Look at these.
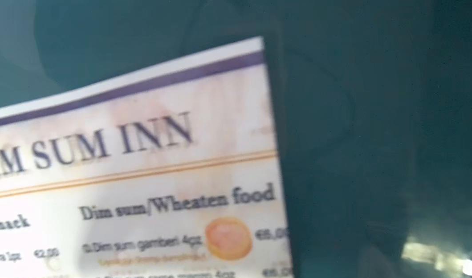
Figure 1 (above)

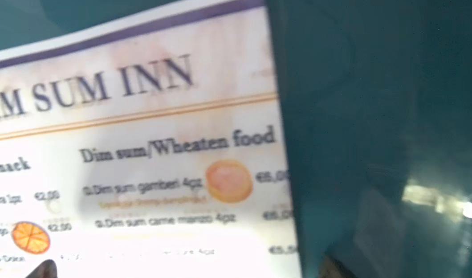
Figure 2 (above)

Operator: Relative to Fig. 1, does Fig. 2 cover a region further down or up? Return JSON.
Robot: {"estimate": "down"}
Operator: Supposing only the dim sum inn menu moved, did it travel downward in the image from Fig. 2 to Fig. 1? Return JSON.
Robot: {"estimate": "yes"}
